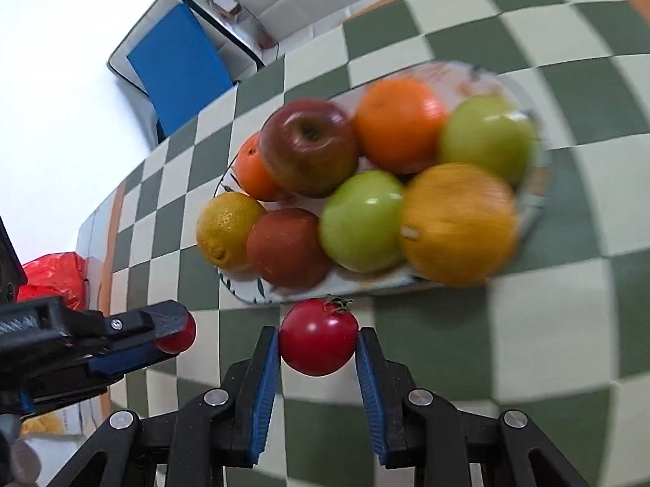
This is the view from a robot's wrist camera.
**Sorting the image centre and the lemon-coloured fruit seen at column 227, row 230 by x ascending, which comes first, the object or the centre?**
The object.

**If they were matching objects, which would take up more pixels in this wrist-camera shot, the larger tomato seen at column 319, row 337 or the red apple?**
The larger tomato.

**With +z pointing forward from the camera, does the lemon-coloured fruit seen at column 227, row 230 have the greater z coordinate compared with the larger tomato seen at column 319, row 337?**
Yes.

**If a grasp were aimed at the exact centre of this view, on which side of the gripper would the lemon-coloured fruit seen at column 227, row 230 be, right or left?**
Left.

